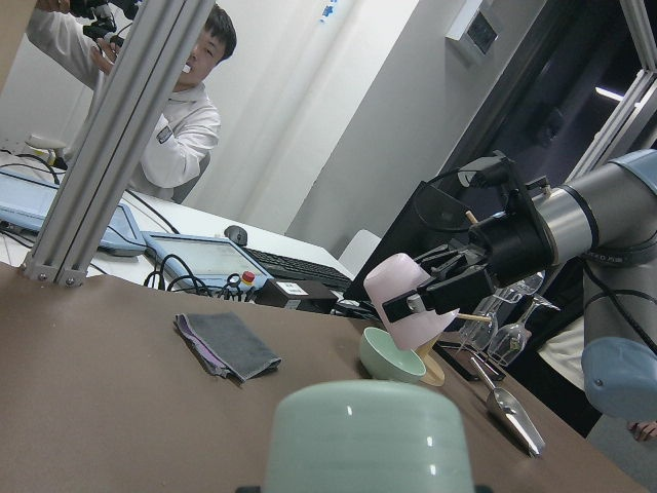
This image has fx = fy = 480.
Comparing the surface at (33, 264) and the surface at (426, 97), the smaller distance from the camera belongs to the surface at (33, 264).
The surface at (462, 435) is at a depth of 13.3 cm.
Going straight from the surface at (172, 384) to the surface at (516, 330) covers 94.3 cm.
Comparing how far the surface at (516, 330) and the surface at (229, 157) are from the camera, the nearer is the surface at (516, 330).
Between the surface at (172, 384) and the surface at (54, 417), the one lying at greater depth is the surface at (172, 384).
